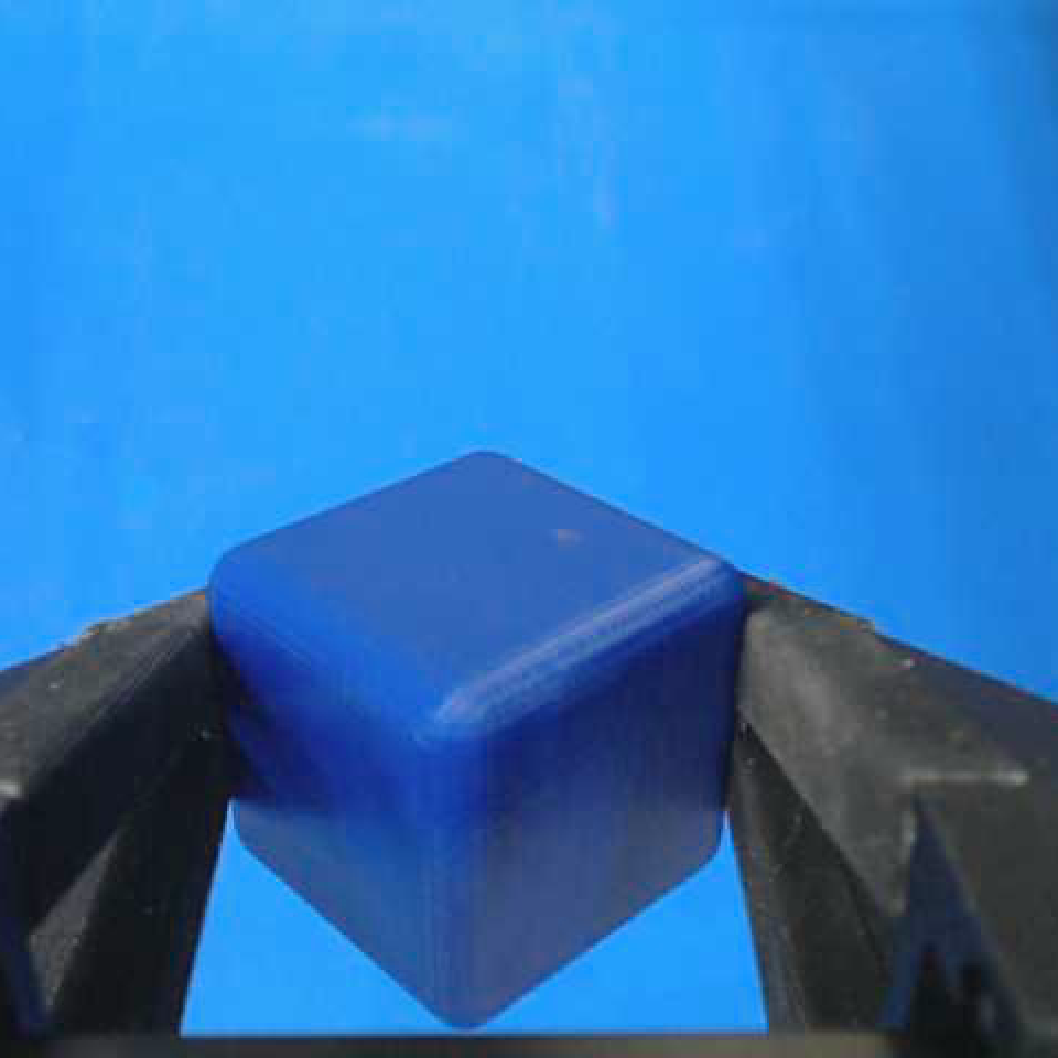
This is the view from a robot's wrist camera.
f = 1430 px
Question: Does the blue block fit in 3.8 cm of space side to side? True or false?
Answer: false

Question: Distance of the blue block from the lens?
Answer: 12.1 cm

